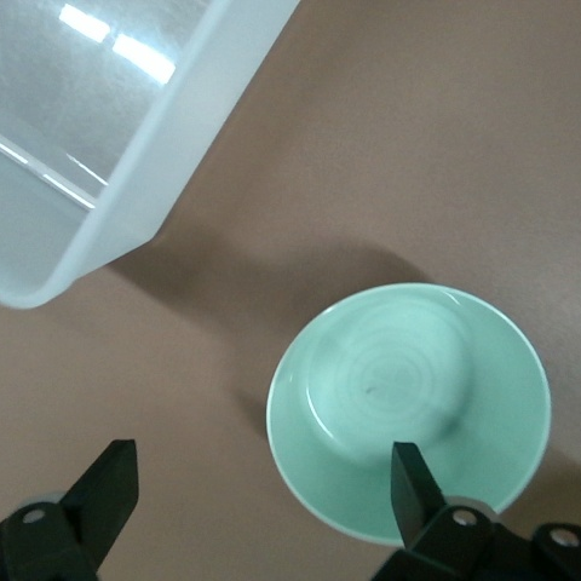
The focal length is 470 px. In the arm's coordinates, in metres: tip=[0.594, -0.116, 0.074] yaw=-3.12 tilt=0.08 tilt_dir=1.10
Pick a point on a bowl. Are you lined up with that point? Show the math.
Bowl: pixel (410, 387)
Spot straight below the gripper: (274, 416)
Gap right in the picture ≈ 0.069 m
Gap up in the picture ≈ 0.001 m
Picture right, in the arm's axes = (cos(yaw), sin(yaw)) = (cos(-3.12), sin(-3.12)) = (-1.000, -0.022)
Picture up, in the arm's axes = (-sin(yaw), cos(yaw)) = (0.022, -1.000)
Move = gap right * picture right + gap up * picture up = 0.069 * (-1.000, -0.022) + 0.001 * (0.022, -1.000) = (-0.069, -0.003) m
Goal = tip + move = (0.594, -0.116) + (-0.069, -0.003) = (0.525, -0.119) m
Distance to move = sqrt((-0.069)^2 + (-0.003)^2) = 0.069 m
Lined up (within 0.02 m)? 0.069 >= 0.02, so no
